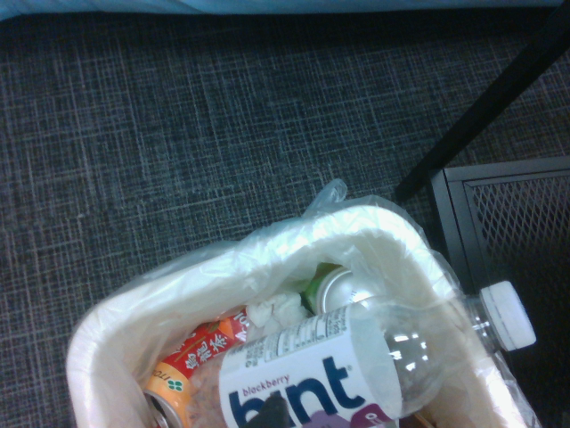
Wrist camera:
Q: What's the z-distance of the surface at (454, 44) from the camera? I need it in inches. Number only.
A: 35.6
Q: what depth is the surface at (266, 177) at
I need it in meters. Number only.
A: 0.800
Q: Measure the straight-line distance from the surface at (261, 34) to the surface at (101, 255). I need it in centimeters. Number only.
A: 42.6
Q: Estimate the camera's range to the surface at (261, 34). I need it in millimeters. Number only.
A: 875
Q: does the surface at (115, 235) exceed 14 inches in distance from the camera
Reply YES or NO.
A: YES.
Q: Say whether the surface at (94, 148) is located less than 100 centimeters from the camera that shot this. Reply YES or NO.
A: YES.
